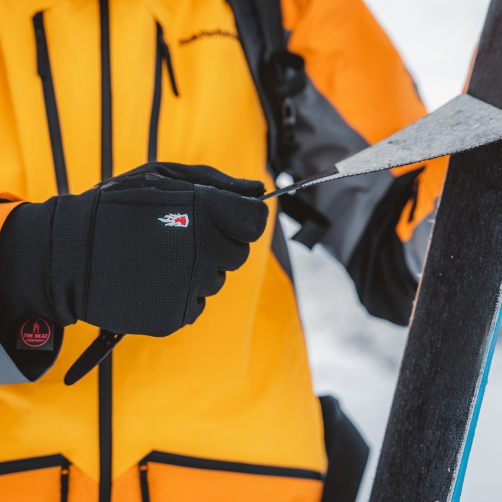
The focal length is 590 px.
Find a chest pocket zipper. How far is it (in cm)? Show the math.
Location: (50, 104)
Endpoints: (37, 13), (65, 193)
Apparent size = √((65 − 37)² + (193 − 13)²) = 182 px
Actual size ≈ 14.9 cm
Distance from the camera = focal length × actual size / apparent size = 590 × 14.9 / 182 = 48.3 cm
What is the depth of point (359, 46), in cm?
57.1
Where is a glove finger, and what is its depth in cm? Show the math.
Location: (208, 177)
Endpoints: (143, 166), (265, 190)
Apparent size = √((265 − 143)² + (190 − 166)²) = 124 px
Actual size ≈ 8.7 cm
Distance from the camera = focal length × actual size / apparent size = 590 × 8.7 / 124 = 41.4 cm
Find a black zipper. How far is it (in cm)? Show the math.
Location: (217, 466)
Endpoints: (138, 466), (323, 475)
Apparent size = √((323 − 138)² + (475 − 466)²) = 185 px
Actual size ≈ 15.4 cm
Distance from the camera = focal length × actual size / apparent size = 590 × 15.4 / 185 = 49.1 cm
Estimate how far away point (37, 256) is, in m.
0.39
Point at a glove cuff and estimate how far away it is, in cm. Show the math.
Location: (72, 253)
Endpoints: (67, 322), (76, 196)
Apparent size = √((76 − 67)² + (322 − 196)²) = 126 px
Actual size ≈ 8.3 cm
Distance from the camera = focal length × actual size / apparent size = 590 × 8.3 / 126 = 38.9 cm
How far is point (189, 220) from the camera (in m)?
0.38
